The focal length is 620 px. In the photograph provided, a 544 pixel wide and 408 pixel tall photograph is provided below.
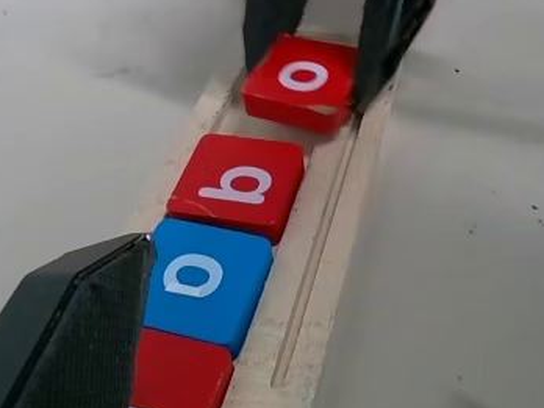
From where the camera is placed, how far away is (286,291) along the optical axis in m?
0.149

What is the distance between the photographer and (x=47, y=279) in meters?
0.077

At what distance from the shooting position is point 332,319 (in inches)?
5.65

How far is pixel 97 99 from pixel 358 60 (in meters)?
0.092

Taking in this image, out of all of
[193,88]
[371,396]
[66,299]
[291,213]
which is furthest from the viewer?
[193,88]

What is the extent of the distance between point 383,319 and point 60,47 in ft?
0.535

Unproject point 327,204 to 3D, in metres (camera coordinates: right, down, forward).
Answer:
(0.015, 0.000, 0.167)

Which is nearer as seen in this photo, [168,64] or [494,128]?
[494,128]

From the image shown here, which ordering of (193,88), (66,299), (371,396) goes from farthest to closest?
(193,88)
(371,396)
(66,299)

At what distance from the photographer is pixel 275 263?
6.08 inches

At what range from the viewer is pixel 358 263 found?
15.7 cm

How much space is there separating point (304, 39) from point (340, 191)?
54mm

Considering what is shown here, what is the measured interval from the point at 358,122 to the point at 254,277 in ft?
0.215

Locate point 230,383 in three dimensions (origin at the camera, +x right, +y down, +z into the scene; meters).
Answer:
(-0.009, 0.039, 0.134)

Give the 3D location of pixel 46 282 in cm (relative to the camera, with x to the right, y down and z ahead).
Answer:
(-2.7, 0.9, 7.6)

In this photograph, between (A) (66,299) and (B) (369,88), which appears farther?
(B) (369,88)

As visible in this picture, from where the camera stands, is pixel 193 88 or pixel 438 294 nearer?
pixel 438 294

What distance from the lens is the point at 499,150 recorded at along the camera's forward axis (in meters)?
0.180

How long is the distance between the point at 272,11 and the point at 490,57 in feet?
0.259

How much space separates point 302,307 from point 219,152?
5.4 centimetres

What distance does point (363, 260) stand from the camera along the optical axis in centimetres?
15.8

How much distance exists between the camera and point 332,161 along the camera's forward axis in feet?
0.582

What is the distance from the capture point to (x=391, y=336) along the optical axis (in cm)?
14.2
